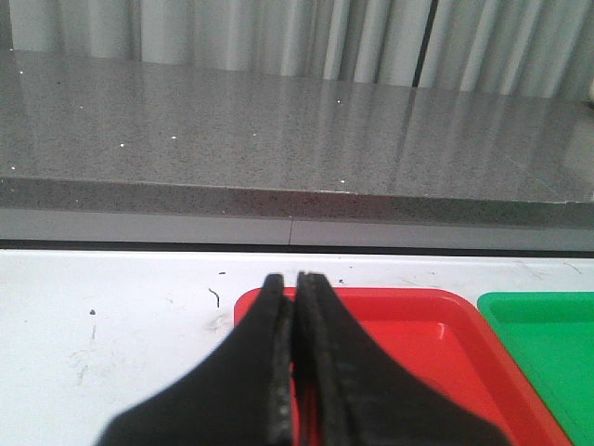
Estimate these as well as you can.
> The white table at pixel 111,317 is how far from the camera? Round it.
The white table at pixel 111,317 appears at a camera distance of 47cm.
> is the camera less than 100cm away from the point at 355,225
Yes
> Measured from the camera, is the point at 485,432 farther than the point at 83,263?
No
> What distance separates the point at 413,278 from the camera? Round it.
In this image, the depth of the point at 413,278 is roughly 59cm.
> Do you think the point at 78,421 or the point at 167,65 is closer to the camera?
Between the point at 78,421 and the point at 167,65, the one more in the foreground is the point at 78,421.
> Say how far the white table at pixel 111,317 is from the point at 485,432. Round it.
Measured point to point, the white table at pixel 111,317 and the point at 485,432 are 47cm apart.
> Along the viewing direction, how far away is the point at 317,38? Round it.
From the lens, the point at 317,38 is about 105cm away.
